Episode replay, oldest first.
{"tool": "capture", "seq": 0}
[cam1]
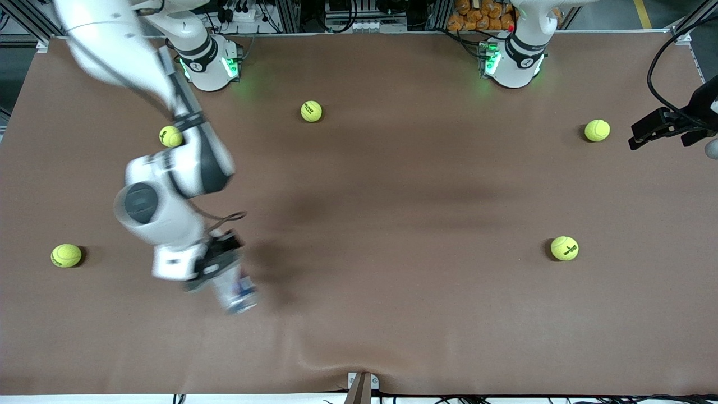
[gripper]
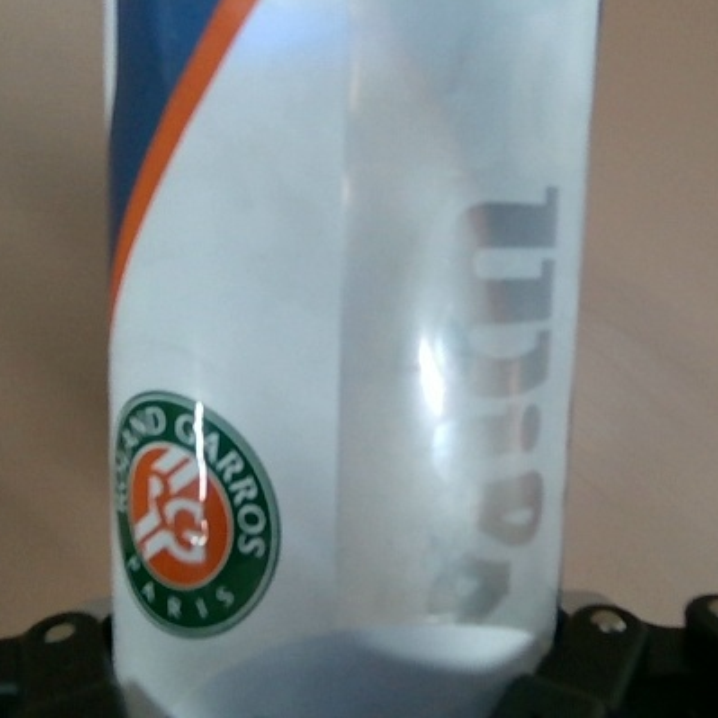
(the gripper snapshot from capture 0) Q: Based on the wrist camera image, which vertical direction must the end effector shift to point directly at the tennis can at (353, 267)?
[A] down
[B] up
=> [B]
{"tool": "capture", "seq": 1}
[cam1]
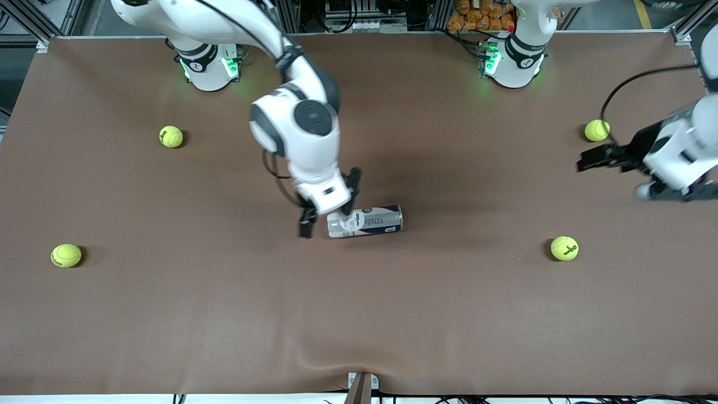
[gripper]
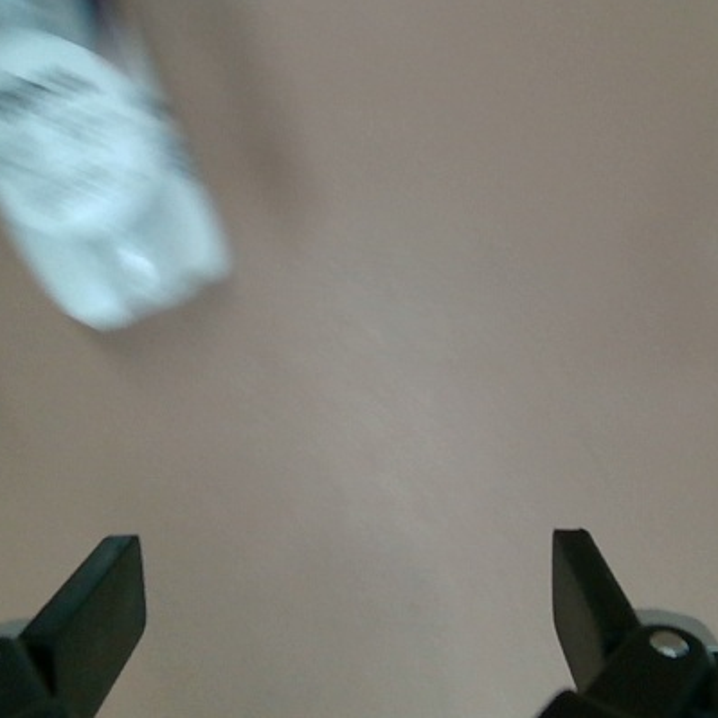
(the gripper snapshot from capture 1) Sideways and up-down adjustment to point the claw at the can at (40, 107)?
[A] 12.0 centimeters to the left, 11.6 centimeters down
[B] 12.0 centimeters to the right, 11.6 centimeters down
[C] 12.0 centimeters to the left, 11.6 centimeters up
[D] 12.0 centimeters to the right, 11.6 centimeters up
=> [C]
